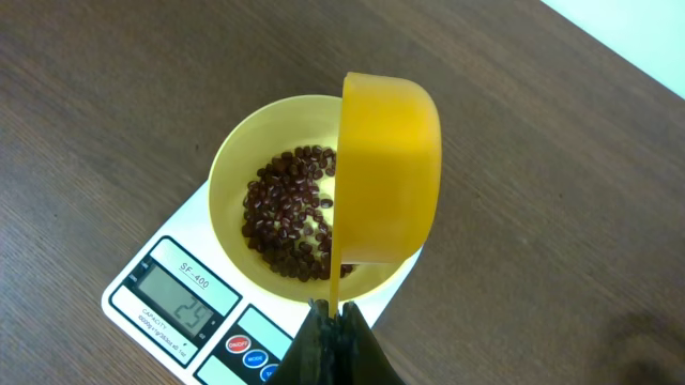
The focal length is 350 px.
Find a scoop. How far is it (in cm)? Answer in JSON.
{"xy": [389, 137], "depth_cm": 10.1}
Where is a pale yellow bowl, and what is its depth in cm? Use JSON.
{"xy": [295, 122], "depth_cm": 22.1}
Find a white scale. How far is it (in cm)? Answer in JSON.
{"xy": [215, 326], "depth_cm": 22.2}
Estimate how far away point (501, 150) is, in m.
0.315
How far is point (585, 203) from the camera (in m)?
0.310
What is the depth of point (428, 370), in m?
0.249
